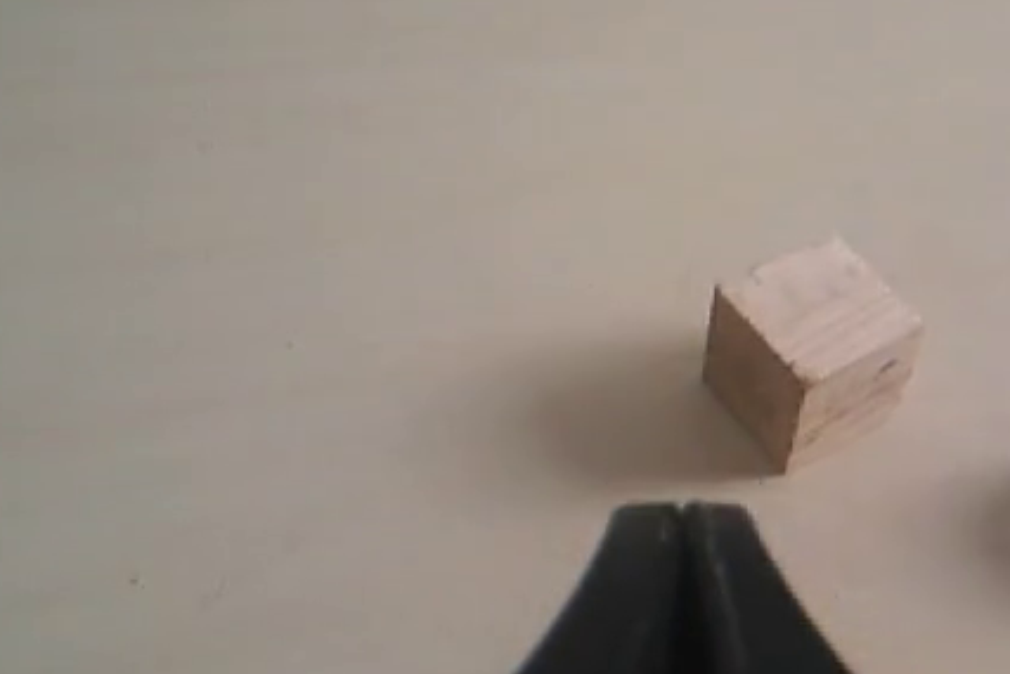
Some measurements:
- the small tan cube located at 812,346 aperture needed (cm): 6.5
